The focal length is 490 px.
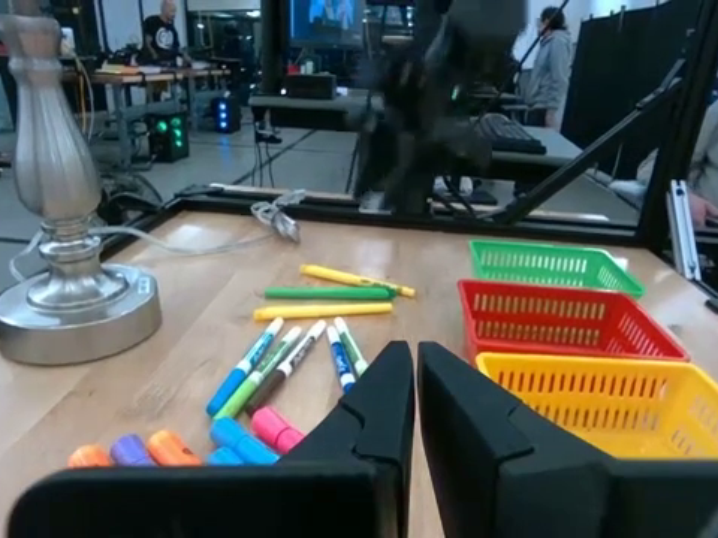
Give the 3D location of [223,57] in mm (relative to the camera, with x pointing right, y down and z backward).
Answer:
(-1336, -2088, -4791)

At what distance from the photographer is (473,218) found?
744mm

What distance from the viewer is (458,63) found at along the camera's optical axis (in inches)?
17.11

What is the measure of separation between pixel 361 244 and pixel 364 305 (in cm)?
19.7

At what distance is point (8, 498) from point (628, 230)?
31.36 inches

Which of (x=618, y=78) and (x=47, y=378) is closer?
(x=47, y=378)

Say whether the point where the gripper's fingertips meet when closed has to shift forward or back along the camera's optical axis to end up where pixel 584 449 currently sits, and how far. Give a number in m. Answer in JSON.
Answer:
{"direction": "back", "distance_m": 0.050}

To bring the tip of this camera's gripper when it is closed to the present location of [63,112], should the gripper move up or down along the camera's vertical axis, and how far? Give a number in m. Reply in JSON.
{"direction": "up", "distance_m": 0.139}

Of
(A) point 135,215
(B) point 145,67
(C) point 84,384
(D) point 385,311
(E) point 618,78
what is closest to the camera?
(C) point 84,384

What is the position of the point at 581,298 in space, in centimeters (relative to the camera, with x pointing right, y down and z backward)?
(20.0, 2.6, -43.1)

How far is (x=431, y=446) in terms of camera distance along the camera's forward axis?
91mm

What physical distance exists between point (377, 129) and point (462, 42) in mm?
115

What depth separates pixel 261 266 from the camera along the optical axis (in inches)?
23.16

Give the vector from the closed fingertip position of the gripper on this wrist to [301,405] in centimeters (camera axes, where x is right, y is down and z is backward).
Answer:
(-5.4, 8.1, -24.9)

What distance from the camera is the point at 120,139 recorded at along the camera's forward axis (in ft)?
13.986

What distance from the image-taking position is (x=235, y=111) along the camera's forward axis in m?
5.090

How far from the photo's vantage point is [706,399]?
0.300 metres

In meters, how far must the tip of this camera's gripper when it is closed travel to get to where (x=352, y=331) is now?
0.354

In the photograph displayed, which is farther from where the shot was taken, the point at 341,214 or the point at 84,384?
the point at 341,214

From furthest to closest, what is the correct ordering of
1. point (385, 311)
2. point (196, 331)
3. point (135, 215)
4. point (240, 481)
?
point (135, 215), point (385, 311), point (196, 331), point (240, 481)

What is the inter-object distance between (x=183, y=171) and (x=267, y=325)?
3.910 metres

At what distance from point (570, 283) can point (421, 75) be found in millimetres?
284

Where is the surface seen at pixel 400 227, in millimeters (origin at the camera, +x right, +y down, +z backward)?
(63, -63, -749)

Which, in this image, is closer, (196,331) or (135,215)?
(196,331)

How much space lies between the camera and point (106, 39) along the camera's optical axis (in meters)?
4.123

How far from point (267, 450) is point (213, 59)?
5.168 meters

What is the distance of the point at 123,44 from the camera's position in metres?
4.166
